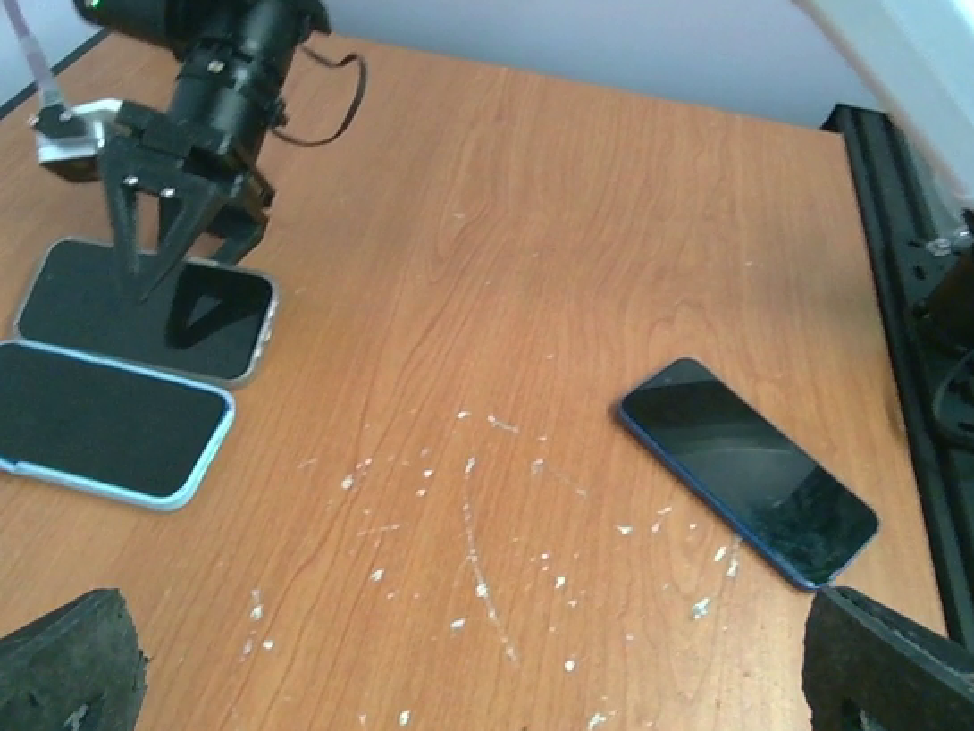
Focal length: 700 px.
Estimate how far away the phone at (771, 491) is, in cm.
37.9
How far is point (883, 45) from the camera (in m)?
0.328
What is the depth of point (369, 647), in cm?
32.5
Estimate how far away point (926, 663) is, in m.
0.069
